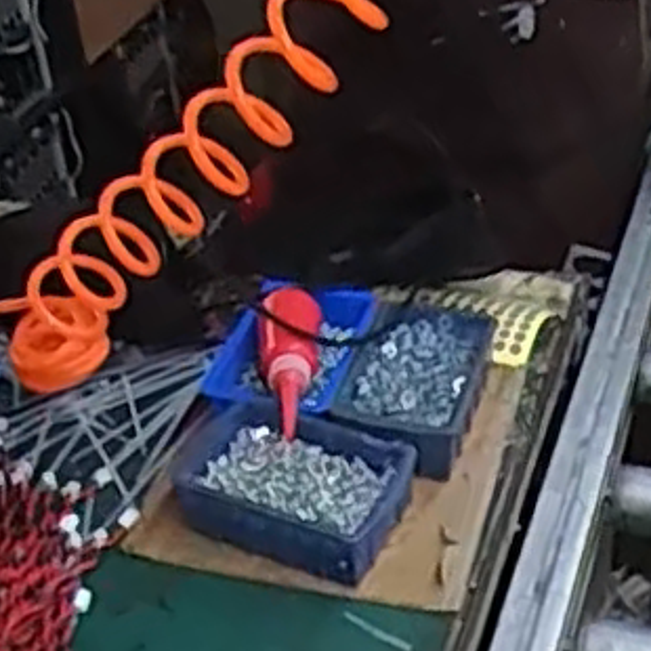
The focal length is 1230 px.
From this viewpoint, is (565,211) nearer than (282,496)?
No

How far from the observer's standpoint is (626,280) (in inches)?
43.72

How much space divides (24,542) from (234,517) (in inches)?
5.74

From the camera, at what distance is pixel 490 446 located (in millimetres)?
907

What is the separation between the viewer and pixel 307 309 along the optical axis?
3.136 ft

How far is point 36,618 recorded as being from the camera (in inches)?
30.96

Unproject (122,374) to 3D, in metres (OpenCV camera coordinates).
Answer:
(-0.165, 0.040, 1.006)

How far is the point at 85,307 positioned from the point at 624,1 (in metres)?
0.650

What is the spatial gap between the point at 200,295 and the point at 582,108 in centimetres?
45.3

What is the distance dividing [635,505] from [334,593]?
9.70 inches

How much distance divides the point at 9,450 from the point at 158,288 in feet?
0.661

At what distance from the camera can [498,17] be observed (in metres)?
1.162

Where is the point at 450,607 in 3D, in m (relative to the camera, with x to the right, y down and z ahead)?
(0.079, 0.178, 0.778)

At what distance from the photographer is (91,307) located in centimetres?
90.5

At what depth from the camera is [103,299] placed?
90.5 centimetres

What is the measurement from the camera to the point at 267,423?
89.0 centimetres

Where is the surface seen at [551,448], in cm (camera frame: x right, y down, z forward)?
(17.2, 9.4, 93.6)

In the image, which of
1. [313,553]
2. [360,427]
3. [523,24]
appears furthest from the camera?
[523,24]

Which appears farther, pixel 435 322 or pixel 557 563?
pixel 435 322

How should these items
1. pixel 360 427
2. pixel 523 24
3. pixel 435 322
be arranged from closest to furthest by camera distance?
pixel 360 427
pixel 435 322
pixel 523 24

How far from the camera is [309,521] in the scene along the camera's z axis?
31.79 inches

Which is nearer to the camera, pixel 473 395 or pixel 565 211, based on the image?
pixel 473 395

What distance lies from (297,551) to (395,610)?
0.247 ft
